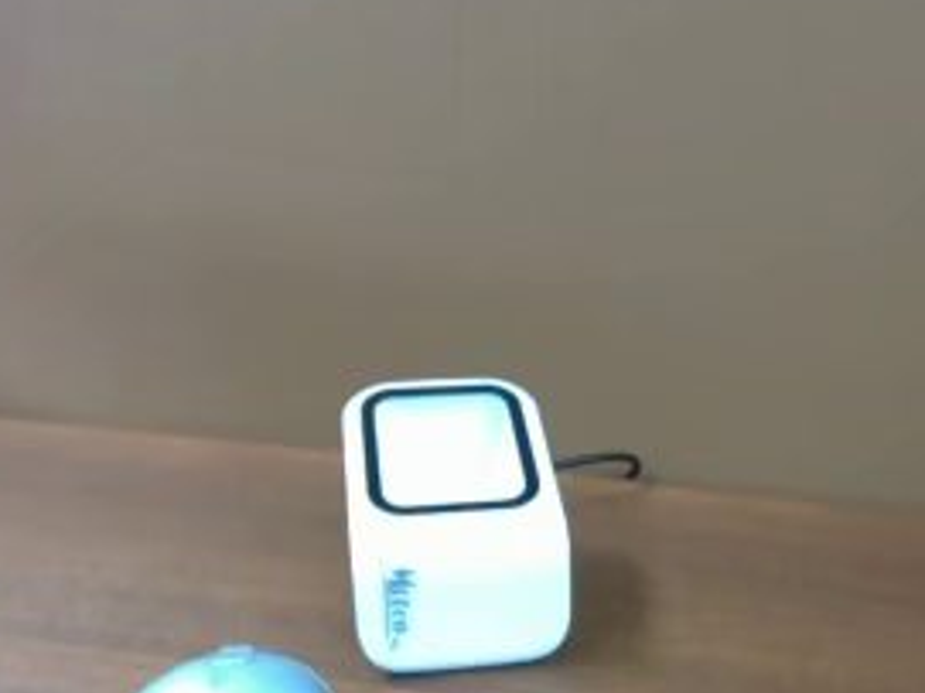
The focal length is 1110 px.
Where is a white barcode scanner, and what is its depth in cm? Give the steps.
Pixel: (455, 513)
Opposite edges: (349, 531), (563, 516)
Span in the image = √((563 − 349)² + (531 − 516)²) = 215 px
Physical span ≈ 9.0 cm
Distance from the camera = focal length × physical span / span in the image = 1110 × 9.0 / 215 = 46.5 cm
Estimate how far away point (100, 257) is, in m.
0.671
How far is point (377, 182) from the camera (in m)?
0.617
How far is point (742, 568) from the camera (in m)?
0.559
